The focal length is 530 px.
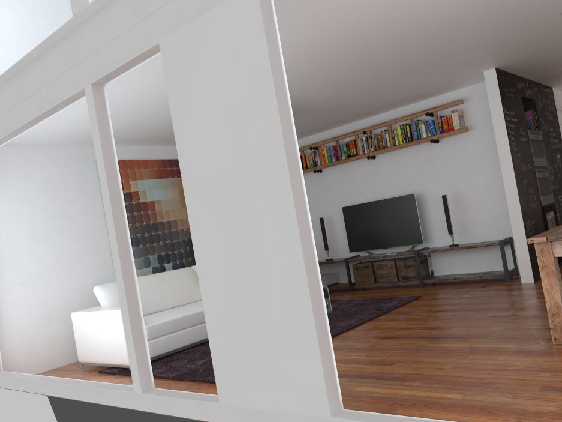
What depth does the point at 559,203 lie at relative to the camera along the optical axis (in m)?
7.35

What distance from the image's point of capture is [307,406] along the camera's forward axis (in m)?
2.57

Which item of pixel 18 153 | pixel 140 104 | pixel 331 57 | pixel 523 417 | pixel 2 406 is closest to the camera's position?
pixel 523 417

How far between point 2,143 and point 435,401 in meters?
4.14

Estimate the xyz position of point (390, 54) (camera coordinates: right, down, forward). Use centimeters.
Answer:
(102, -144, 494)

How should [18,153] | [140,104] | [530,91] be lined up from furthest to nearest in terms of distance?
[530,91]
[18,153]
[140,104]

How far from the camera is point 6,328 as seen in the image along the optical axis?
219 inches

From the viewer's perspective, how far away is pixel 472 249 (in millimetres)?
7046

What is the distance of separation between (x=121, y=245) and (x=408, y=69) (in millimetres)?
3554

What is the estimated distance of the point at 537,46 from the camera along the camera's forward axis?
5526mm

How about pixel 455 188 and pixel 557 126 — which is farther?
pixel 557 126

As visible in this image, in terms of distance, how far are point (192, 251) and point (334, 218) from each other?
2.36m

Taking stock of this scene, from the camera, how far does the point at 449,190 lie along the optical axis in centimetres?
718

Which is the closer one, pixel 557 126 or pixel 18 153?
pixel 18 153

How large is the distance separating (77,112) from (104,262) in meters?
2.11

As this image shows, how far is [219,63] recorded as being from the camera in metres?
2.77

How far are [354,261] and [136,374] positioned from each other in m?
5.20

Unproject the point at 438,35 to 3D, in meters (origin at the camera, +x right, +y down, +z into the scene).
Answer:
(1.36, -1.52, 4.60)

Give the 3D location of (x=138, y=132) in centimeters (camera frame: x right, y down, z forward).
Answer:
(-169, -93, 635)

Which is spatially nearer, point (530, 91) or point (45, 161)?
point (45, 161)

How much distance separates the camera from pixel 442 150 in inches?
283

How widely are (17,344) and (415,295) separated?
4567 millimetres

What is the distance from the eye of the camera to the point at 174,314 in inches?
216
